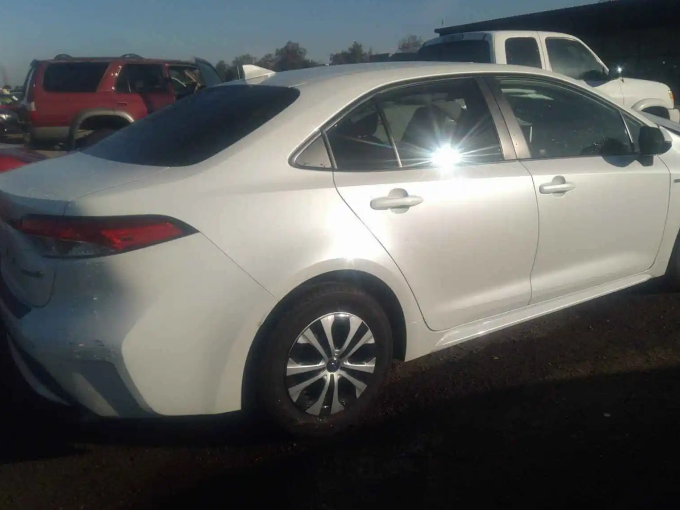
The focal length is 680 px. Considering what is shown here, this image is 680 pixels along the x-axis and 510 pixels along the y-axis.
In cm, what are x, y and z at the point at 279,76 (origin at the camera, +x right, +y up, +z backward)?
(-33, 98, -380)

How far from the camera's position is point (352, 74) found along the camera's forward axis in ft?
11.4

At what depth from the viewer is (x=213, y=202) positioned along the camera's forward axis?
2.76m

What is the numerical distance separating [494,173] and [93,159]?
1981mm

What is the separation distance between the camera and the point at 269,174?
2940mm

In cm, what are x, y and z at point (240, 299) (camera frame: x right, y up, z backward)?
(-40, -18, -275)

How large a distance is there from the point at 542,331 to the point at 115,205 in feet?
9.26

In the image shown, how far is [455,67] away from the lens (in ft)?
12.2

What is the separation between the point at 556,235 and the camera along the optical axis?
12.4ft

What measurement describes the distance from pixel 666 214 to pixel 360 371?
98.2 inches

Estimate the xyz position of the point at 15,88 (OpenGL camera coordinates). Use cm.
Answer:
(-1947, 997, -4185)

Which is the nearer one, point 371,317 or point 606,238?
point 371,317

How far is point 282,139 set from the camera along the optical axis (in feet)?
9.98

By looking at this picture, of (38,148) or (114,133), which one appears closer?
(114,133)

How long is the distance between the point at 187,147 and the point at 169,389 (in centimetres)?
109

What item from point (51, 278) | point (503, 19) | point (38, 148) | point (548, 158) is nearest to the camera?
point (51, 278)

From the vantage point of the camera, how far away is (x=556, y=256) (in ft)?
12.5

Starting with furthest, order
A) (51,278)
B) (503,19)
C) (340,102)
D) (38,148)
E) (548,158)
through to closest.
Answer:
1. (503,19)
2. (38,148)
3. (548,158)
4. (340,102)
5. (51,278)

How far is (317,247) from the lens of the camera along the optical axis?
9.53 ft

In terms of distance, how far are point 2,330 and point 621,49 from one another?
44495 mm

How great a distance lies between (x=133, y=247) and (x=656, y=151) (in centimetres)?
319

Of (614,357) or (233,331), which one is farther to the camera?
(614,357)

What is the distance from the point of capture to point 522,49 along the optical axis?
873 cm
